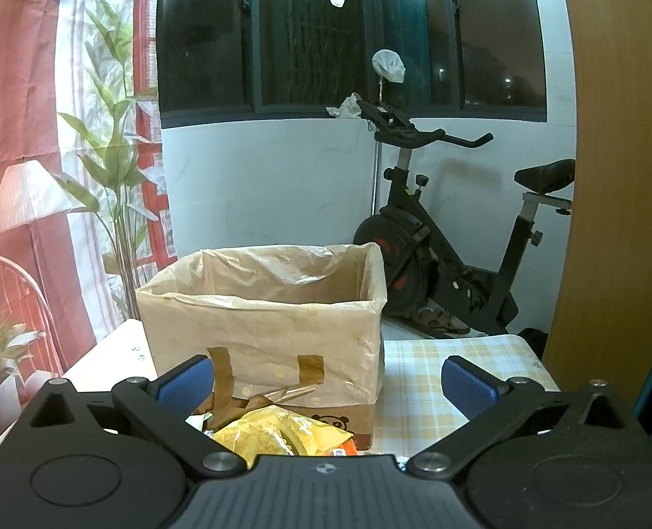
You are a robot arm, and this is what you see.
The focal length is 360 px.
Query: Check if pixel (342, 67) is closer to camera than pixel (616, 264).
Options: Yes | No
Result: No
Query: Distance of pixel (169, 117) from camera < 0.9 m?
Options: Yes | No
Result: No
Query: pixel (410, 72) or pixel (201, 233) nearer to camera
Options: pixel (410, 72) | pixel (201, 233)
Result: pixel (201, 233)
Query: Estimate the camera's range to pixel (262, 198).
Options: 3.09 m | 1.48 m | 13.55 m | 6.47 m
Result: 1.48 m
